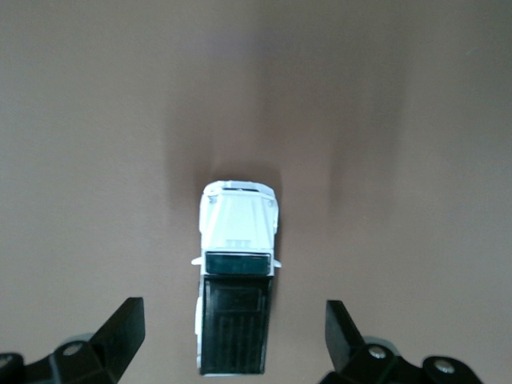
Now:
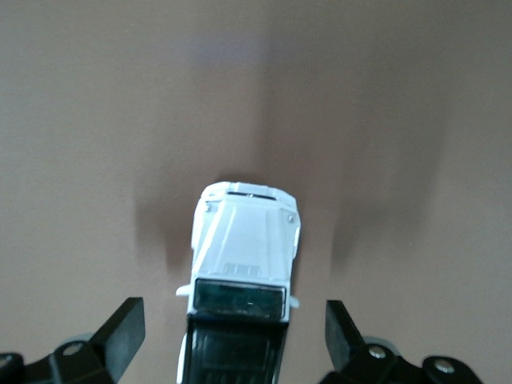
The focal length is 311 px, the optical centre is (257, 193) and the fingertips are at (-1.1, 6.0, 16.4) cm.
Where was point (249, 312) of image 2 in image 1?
[245, 271]
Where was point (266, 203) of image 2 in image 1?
[252, 194]
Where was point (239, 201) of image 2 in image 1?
[232, 194]
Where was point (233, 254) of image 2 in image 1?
[231, 233]
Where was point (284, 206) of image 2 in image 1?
[265, 195]
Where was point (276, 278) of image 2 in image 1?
[263, 248]
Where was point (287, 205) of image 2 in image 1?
[267, 194]
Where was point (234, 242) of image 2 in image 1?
[231, 224]
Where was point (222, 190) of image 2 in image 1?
[218, 187]
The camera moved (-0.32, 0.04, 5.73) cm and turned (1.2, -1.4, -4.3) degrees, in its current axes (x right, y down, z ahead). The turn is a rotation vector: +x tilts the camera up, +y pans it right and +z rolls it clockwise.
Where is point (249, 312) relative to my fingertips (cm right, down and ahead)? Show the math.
Same point in image 1: (245, 271)
Lens distortion: small
Corrected for the turn = (245, 271) rotated by (-1.2, 1.4, 4.3) degrees = (246, 277)
Disparity in y = 277 − 312 = -35 px
Pixels from centre = 277 − 193 = 84 px
Depth = (focal length × move down − pixels from centre × move ahead) ÷ disparity = (311 × 0.04 − 84 × 5.73) ÷ (-35) = (12.44 − 481.32) ÷ (-35) = -468.88 ÷ (-35) = 13.4 cm
Right of the camera = (x − centre x) × depth ÷ focal length = (249 − 257) × 13.4 ÷ 311 = -0.3 cm
Down from the camera = (y − centre y) × depth ÷ focal length = (312 − 193) × 13.4 ÷ 311 = 5.1 cm
Offset = (right, down, depth) − fingertips = (-0.3, 5.1, 13.4) − (-1.1, 6.0, 16.4) = (0.8, -0.9, -3.0) cm
If I closed now, would that point be between the fingertips? maybe
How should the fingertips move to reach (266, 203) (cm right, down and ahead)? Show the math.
Same point in image 1: (252, 194)
Lens distortion: small
Corrected for the turn = (252, 194) rotated by (-1.2, 1.4, 4.3) degrees = (259, 200)
Disparity in x = 259 − 266 = -7 px, too small to triangulate
Estimated depth ≈ 14.5 cm
Right of the camera = (x − centre x) × depth ÷ focal length = (266 − 257) × 14.5 ÷ 311 = 0.4 cm
Down from the camera = (y − centre y) × depth ÷ focal length = (203 − 193) × 14.5 ÷ 311 = 0.5 cm
Offset = (right, down, depth) − fingertips = (0.4, 0.5, 14.5) − (-1.1, 6.0, 16.4) = (1.5, -5.5, -1.9) cm
If I closed now, would that point be between the fingertips? no
